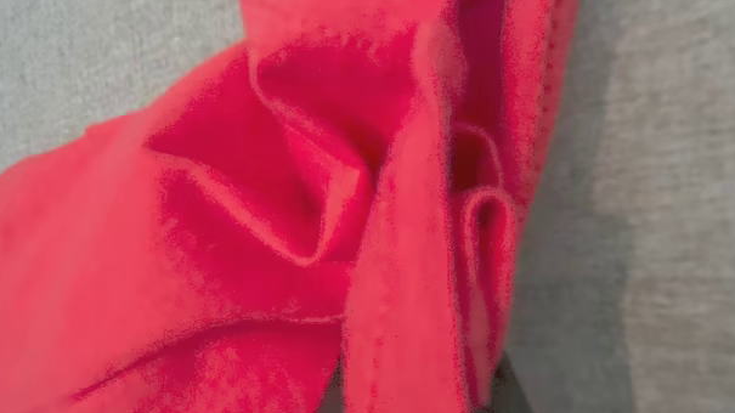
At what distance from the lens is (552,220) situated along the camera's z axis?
8.6cm

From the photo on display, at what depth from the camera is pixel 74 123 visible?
167 millimetres

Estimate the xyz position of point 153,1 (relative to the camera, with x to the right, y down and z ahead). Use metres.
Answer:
(-0.050, -0.047, 0.143)

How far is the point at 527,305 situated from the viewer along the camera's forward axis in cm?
8.9

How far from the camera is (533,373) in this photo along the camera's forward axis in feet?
0.291

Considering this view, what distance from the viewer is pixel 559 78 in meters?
0.081

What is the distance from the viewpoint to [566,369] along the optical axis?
86 millimetres

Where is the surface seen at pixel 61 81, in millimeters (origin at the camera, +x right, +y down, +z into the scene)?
(-85, -34, 170)

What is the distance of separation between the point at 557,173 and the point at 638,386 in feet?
0.105

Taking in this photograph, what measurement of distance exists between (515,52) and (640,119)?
0.019 m

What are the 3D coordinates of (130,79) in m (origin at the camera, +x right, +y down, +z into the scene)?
(-0.058, -0.031, 0.149)

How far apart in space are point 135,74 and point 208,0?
0.030m

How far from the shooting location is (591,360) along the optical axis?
84 millimetres

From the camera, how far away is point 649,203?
0.078 meters

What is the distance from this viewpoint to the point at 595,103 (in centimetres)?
8.2
